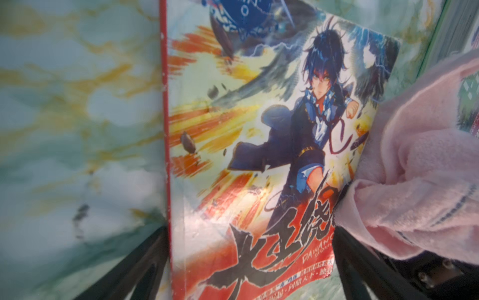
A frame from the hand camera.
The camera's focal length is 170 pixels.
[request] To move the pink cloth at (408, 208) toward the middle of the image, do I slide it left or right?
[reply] Left
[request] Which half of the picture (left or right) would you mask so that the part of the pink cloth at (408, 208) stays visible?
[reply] Left
